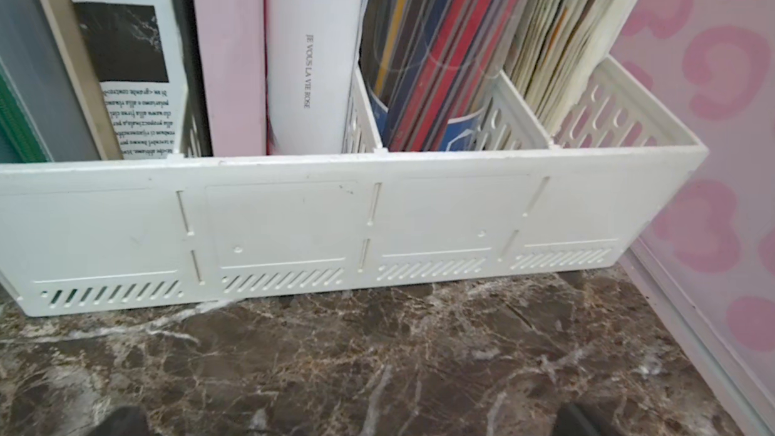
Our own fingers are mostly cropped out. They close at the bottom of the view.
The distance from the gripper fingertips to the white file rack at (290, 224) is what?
I estimate 104 mm.
